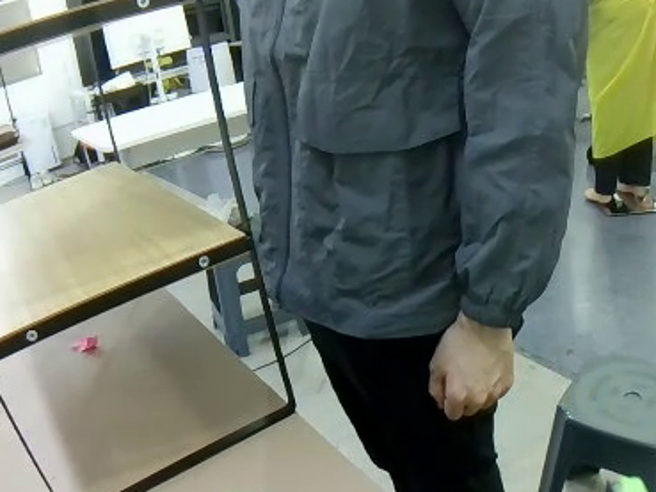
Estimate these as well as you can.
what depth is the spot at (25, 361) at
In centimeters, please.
68.5
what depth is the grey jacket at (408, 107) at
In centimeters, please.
57.7
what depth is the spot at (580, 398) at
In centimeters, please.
112.3
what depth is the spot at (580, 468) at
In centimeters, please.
134.6
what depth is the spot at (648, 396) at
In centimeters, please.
108.3
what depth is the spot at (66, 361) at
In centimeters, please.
67.2
